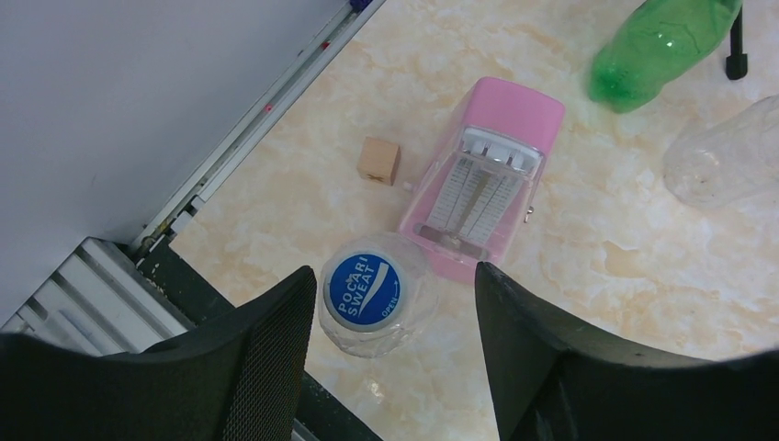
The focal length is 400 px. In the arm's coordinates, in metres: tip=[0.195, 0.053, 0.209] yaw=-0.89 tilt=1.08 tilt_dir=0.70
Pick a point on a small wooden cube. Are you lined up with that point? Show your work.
Small wooden cube: pixel (378, 160)
Spot straight below the gripper: (396, 272)
Error right in the picture ~ -0.020 m
Error up in the picture ~ 0.107 m
Picture right, in the arm's axes = (cos(yaw), sin(yaw)) = (cos(-0.89), sin(-0.89)) = (0.629, -0.777)
Picture up, in the arm's axes = (-sin(yaw), cos(yaw)) = (0.777, 0.629)
Move = error right * picture right + error up * picture up = -0.020 * (0.629, -0.777) + 0.107 * (0.777, 0.629) = (0.071, 0.083) m
New position = tip + move = (0.195, 0.053) + (0.071, 0.083) = (0.266, 0.136) m
Length of the move = sqrt(0.071**2 + 0.083**2) = 0.109 m
Lined up (within 0.02 m)? 0.109 >= 0.02, so no
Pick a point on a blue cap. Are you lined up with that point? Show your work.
Blue cap: pixel (365, 288)
Spot straight below the gripper: (396, 272)
Error right in the picture ~ -0.010 m
Error up in the picture ~ -0.006 m
Picture right, in the arm's axes = (cos(yaw), sin(yaw)) = (cos(-0.89), sin(-0.89)) = (0.629, -0.777)
Picture up, in the arm's axes = (-sin(yaw), cos(yaw)) = (0.777, 0.629)
Move = error right * picture right + error up * picture up = -0.010 * (0.629, -0.777) + (-0.006) * (0.777, 0.629) = (-0.011, 0.004) m
New position = tip + move = (0.195, 0.053) + (-0.011, 0.004) = (0.184, 0.057) m
Length of the move = sqrt((-0.011)**2 + 0.004**2) = 0.012 m
Lined up (within 0.02 m)? 0.012 < 0.02, so yes
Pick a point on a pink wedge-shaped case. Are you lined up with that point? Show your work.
Pink wedge-shaped case: pixel (487, 175)
Spot straight below the gripper: (396, 272)
Error right in the picture ~ 0.039 m
Error up in the picture ~ 0.043 m
Picture right, in the arm's axes = (cos(yaw), sin(yaw)) = (cos(-0.89), sin(-0.89)) = (0.629, -0.777)
Picture up, in the arm's axes = (-sin(yaw), cos(yaw)) = (0.777, 0.629)
Move = error right * picture right + error up * picture up = 0.039 * (0.629, -0.777) + 0.043 * (0.777, 0.629) = (0.058, -0.003) m
New position = tip + move = (0.195, 0.053) + (0.058, -0.003) = (0.253, 0.050) m
Length of the move = sqrt(0.058**2 + (-0.003)**2) = 0.058 m
Lined up (within 0.02 m)? 0.058 >= 0.02, so no
